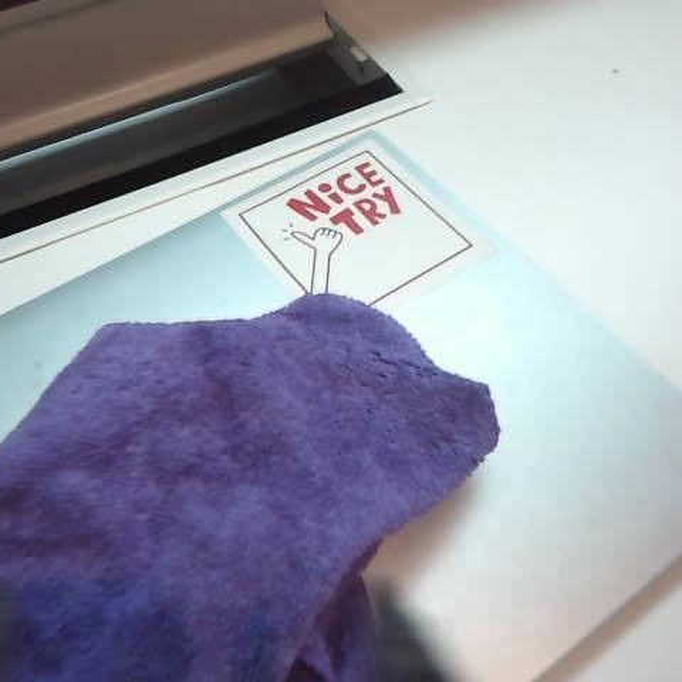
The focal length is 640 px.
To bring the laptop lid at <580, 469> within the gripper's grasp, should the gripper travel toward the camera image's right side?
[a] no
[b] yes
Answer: b
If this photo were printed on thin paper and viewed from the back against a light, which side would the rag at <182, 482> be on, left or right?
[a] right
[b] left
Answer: a
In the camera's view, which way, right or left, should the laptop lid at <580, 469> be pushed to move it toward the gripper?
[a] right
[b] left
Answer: b
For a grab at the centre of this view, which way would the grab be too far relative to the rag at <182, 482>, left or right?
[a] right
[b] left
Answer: a
